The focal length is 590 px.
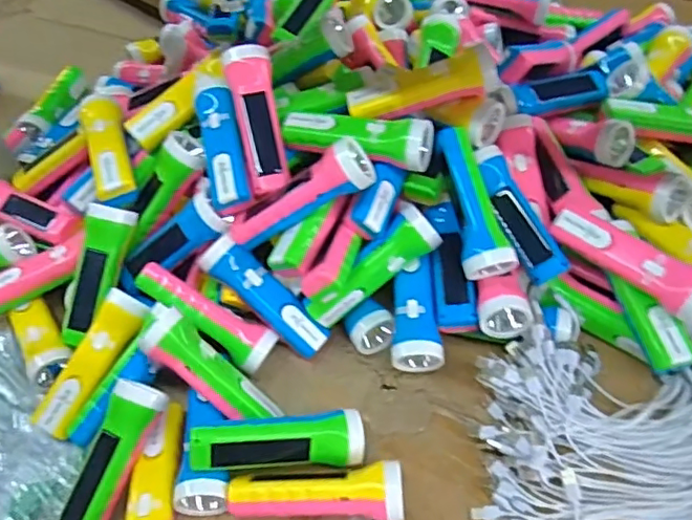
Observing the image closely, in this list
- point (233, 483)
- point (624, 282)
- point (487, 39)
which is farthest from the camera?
point (487, 39)

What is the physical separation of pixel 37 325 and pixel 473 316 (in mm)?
499

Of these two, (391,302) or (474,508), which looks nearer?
(474,508)

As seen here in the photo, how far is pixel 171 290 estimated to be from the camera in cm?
63.8

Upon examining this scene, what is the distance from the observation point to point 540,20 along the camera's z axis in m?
0.87

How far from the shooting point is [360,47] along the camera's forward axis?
2.500ft

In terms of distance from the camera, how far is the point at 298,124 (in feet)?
2.14

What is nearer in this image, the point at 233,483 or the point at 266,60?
the point at 233,483

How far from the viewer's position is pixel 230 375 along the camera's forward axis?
0.59 meters

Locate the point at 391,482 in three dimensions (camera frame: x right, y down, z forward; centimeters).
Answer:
(4.1, 20.2, 53.8)

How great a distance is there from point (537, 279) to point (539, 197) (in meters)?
0.10

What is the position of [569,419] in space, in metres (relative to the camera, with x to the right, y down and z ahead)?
(0.210, 0.150, 0.558)

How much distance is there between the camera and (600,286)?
64.0 cm

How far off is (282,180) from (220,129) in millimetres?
93

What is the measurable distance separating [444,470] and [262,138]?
1.303 ft

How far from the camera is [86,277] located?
2.166 feet

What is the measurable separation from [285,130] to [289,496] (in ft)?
1.23

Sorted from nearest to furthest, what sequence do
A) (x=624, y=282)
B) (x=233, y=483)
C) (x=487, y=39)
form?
(x=233, y=483) < (x=624, y=282) < (x=487, y=39)

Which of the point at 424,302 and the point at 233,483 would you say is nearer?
the point at 233,483

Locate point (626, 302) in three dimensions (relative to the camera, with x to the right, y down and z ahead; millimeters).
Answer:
(289, 44, 612)

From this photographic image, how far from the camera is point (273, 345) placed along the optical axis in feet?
2.15

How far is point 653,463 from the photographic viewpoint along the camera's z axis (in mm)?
557

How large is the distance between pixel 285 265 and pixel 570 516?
1.157ft
